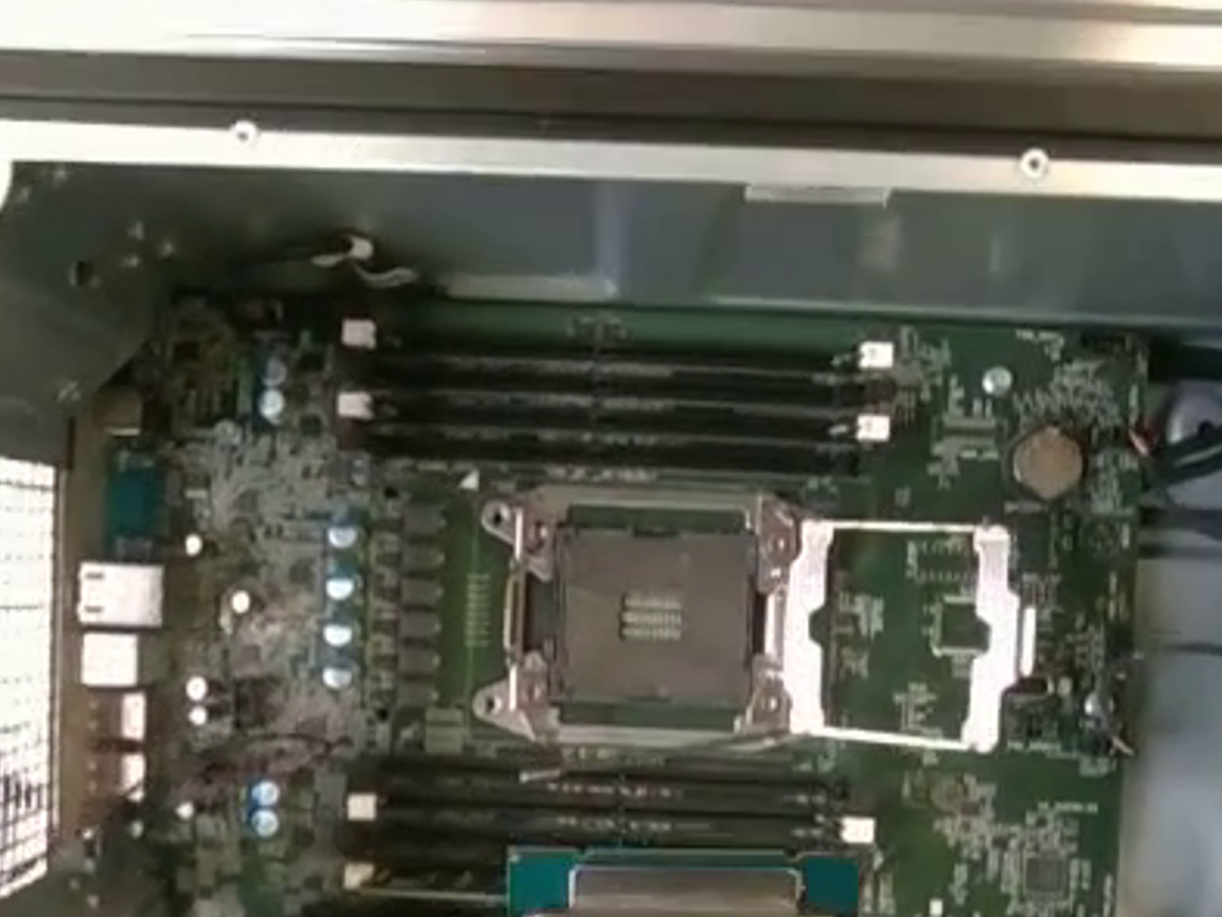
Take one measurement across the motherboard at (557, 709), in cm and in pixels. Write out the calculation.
Actual span ~ 29.0 cm
Edges: (151, 691), (1124, 736)
Span in pixels = sqrt((1124 - 151)**2 + (736 - 691)**2) = 974 px
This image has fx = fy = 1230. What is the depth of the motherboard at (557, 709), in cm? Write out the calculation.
Depth = focal length * actual span / span in pixels = 1230 * 29.0 / 974 = 36.6 cm
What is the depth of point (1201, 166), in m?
0.212
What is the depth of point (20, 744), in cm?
31.4
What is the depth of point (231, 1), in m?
0.210
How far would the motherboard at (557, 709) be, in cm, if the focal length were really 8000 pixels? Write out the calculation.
Depth = focal length * actual span / span in pixels = 8000 * 29.0 / 974 = 238.2 cm
